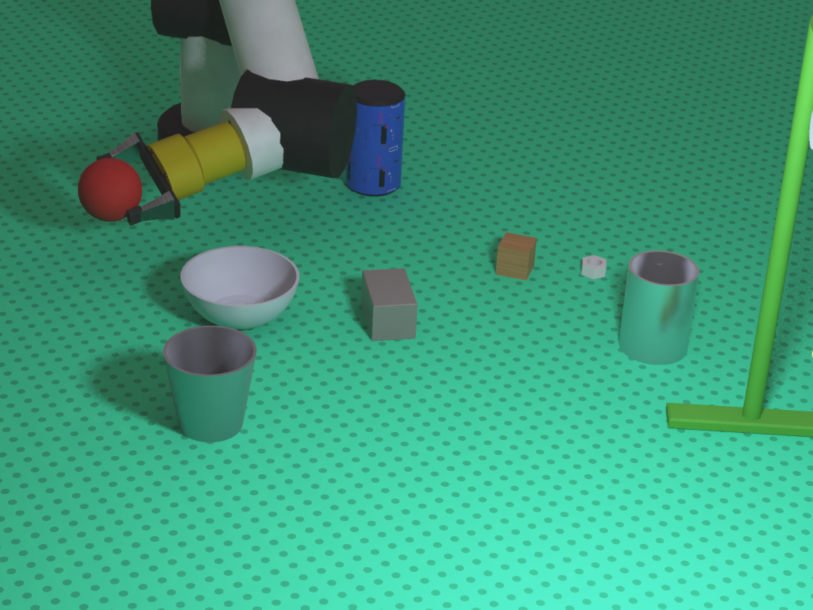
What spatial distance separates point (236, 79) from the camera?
215.1 centimetres

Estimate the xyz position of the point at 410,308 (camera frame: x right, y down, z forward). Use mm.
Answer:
(4, 4, 1857)

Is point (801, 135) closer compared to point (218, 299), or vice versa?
point (801, 135)

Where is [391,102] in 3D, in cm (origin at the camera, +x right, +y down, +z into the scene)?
(-1.7, -22.8, 207.6)

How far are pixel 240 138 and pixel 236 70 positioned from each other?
21.1 cm

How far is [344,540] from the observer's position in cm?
159.6

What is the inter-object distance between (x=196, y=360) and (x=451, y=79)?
0.817 meters

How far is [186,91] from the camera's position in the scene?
216.1 centimetres

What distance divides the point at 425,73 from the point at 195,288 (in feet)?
2.159

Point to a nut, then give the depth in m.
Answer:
(594, 267), 1.992 m

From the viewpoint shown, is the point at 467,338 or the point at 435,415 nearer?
the point at 435,415

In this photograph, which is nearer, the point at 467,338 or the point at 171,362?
the point at 171,362

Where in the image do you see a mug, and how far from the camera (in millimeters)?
(658, 306), 1822 millimeters

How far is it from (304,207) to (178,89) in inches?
13.82

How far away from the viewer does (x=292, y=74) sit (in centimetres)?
198.1

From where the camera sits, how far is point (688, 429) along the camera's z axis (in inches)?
69.39

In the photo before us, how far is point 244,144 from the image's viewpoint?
1953 mm

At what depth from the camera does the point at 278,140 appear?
195.9cm

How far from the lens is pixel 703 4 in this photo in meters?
2.690
